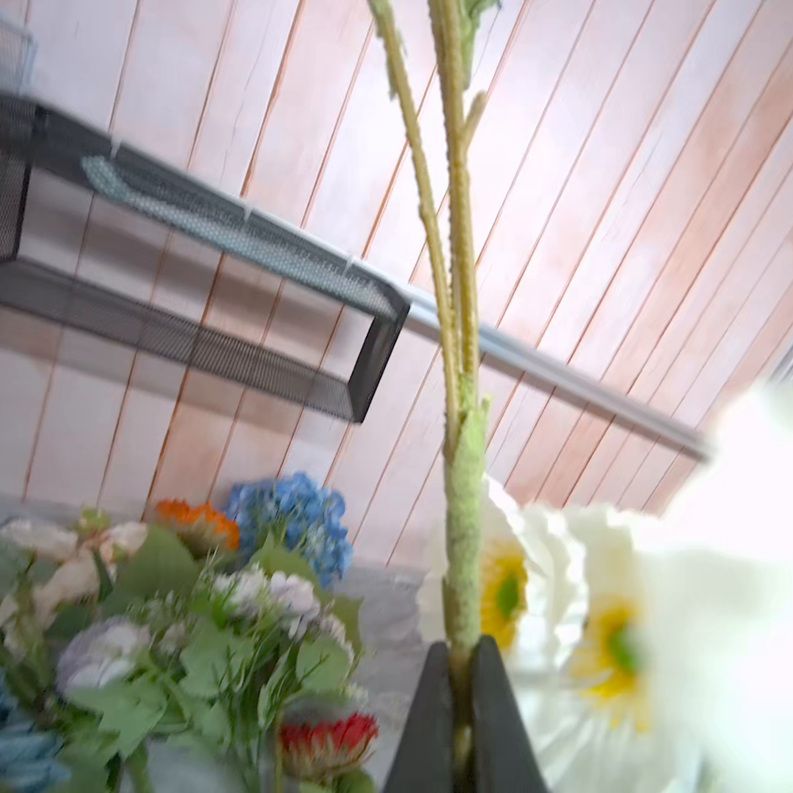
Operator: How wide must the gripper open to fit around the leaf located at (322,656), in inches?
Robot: 1.9
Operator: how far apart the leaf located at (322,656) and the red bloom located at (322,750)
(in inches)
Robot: 2.7
